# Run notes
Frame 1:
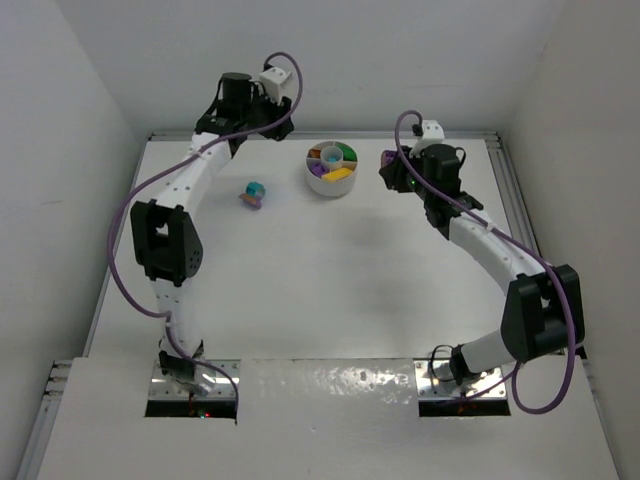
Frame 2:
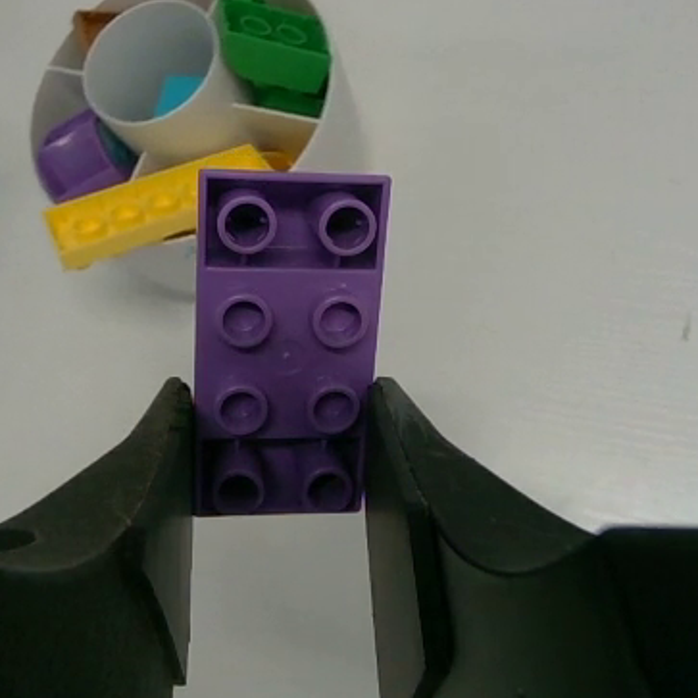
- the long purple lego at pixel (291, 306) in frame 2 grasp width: 32 millimeters
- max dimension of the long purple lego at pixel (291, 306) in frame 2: 63 millimeters
